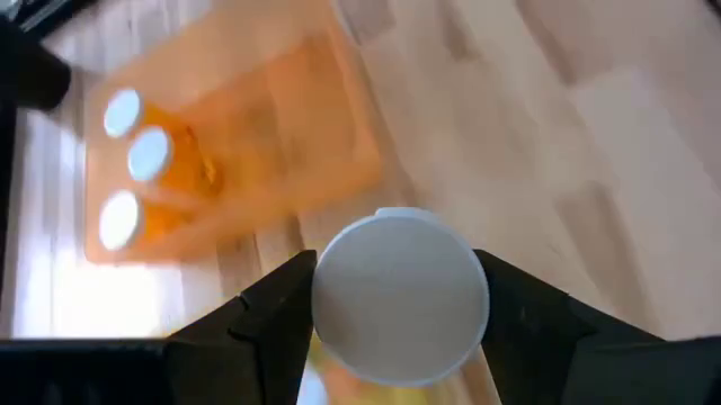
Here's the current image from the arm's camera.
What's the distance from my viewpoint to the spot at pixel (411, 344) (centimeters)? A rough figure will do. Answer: ~9 centimeters.
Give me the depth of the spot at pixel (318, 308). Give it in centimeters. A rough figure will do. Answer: ~9 centimeters.
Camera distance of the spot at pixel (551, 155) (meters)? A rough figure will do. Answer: ~0.25 meters.
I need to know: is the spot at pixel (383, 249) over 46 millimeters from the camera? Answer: Yes.
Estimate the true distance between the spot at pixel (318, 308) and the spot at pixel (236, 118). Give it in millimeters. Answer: ~318 millimeters.
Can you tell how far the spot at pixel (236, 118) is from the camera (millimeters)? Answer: ~365 millimeters.
